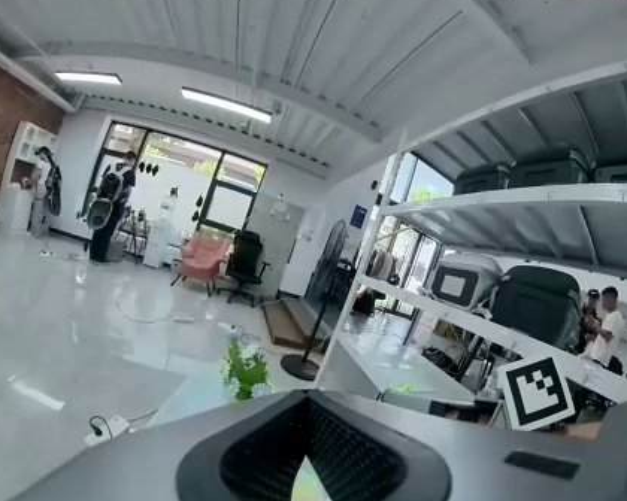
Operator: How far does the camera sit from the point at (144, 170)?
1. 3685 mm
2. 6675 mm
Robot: 1. 3685 mm
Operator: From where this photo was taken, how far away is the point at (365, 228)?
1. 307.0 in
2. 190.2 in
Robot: 2. 190.2 in
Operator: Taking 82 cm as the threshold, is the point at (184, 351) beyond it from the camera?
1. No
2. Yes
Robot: 2. Yes
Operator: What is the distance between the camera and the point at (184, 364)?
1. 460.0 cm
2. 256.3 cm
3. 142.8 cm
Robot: 3. 142.8 cm
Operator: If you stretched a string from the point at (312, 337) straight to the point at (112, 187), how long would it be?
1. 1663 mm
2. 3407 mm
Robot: 2. 3407 mm
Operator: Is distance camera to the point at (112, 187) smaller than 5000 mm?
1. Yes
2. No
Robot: 1. Yes
